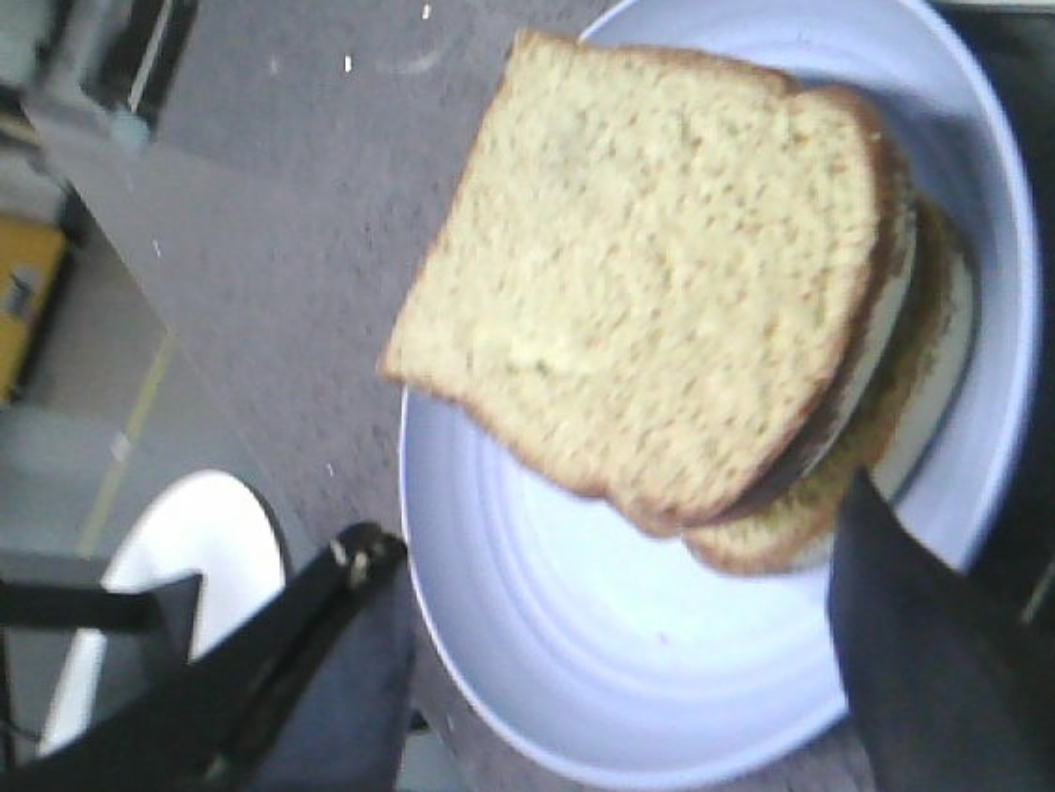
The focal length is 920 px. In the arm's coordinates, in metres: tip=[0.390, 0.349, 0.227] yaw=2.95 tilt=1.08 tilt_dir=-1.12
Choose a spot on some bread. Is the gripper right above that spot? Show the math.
Bread: at (672, 248)
Where the gripper would land: (1033, 639)
Error right in the image ≈ -0.034 m
Error up in the image ≈ 0.081 m
Image right, in the arm's axes = (cos(yaw), sin(yaw)) = (cos(2.95), sin(2.95)) = (-0.982, 0.190)
Image up, in the arm's axes = (-sin(yaw), cos(yaw)) = (-0.190, -0.982)
Move = error right × image right + error up × image up = -0.034 × (-0.982, 0.190) + 0.081 × (-0.190, -0.982) = (0.018, -0.086) m
Target = tip + move = (0.390, 0.349) + (0.018, -0.086) = (0.408, 0.263) m
Distance to move = √(0.018² + (-0.086)²) = 0.088 m
Lined up (within 0.02 m)? 0.088 ≥ 0.02, so no
